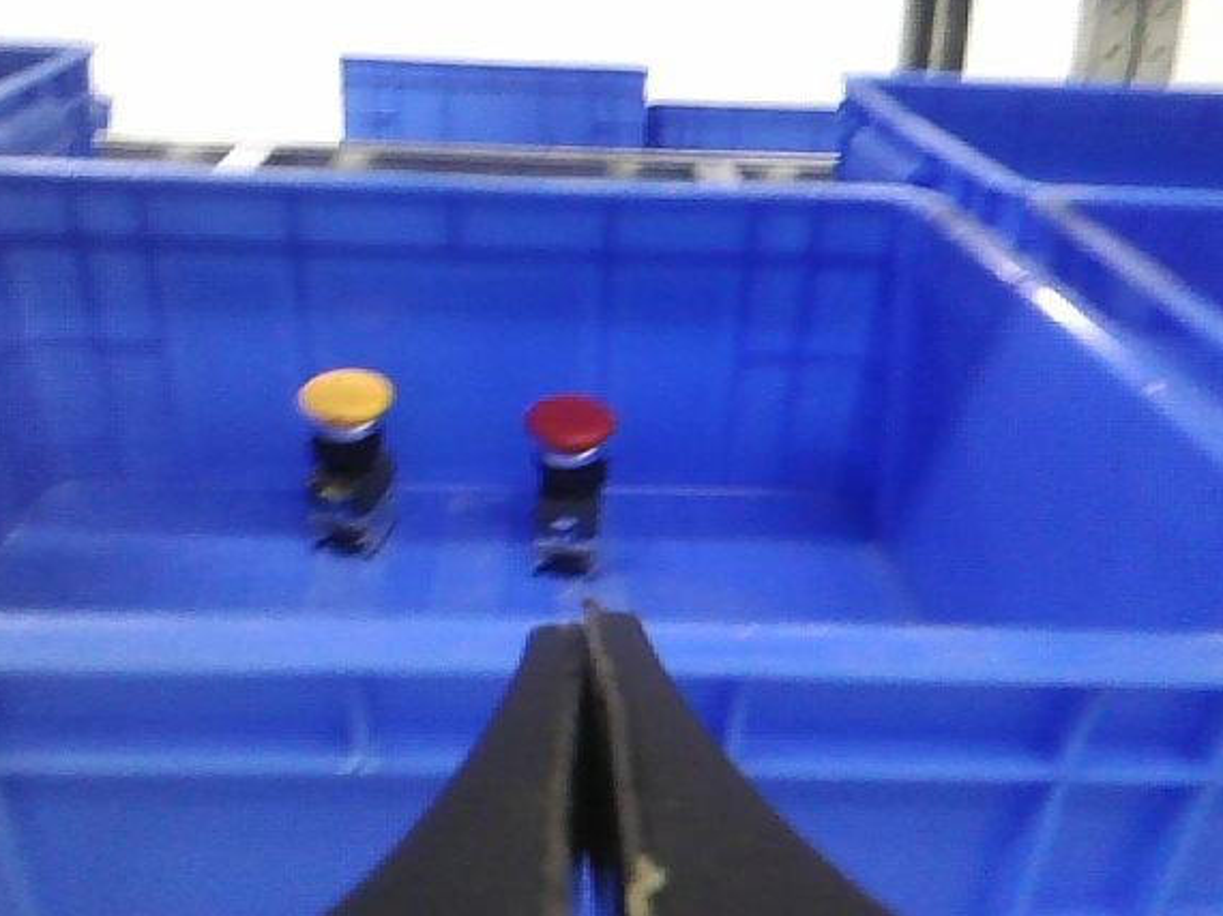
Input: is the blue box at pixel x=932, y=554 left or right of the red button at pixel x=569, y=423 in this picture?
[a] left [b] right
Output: [b]
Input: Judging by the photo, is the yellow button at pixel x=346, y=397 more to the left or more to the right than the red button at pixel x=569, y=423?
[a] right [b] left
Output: [b]
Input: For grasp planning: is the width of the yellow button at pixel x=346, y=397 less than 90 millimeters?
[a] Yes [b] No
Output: [a]
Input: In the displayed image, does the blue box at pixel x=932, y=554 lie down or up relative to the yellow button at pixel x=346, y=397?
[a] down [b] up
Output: [a]
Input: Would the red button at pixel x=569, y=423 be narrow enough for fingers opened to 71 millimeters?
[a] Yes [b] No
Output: [a]
